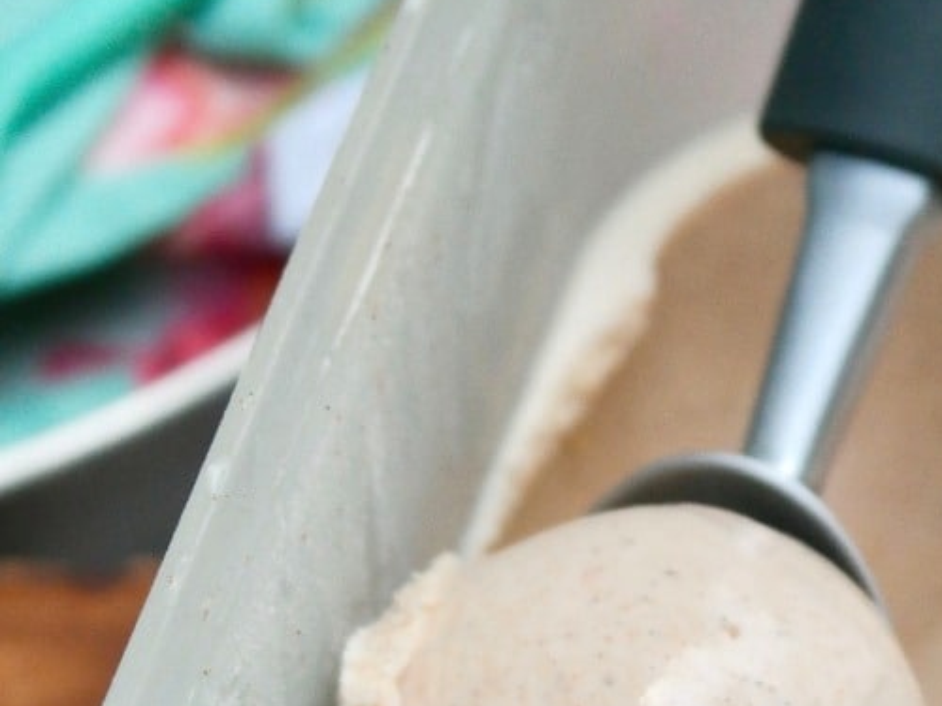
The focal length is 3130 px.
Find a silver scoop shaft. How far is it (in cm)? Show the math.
Location: (812, 360)
Endpoints: (748, 514), (890, 168)
Span in the image = sqrt((890 - 748)^2 + (514 - 168)^2) = 374 px
Actual span ≈ 3.6 cm
Depth = focal length * actual span / span in the image = 3130 * 3.6 / 374 = 30.1 cm
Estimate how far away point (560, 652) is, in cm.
27.4
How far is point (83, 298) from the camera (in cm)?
35.8
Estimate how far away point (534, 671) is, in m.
0.274
